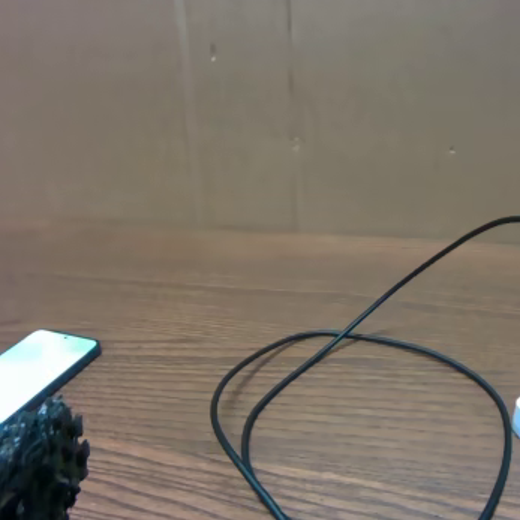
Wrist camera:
### how far forward along the approach axis is the phone at <8, 387> relative to the finger tips
[m] Format: JSON
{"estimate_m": 0.222}

### The phone at <8, 387>, left of the hand or right of it? Format: JSON
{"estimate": "left"}

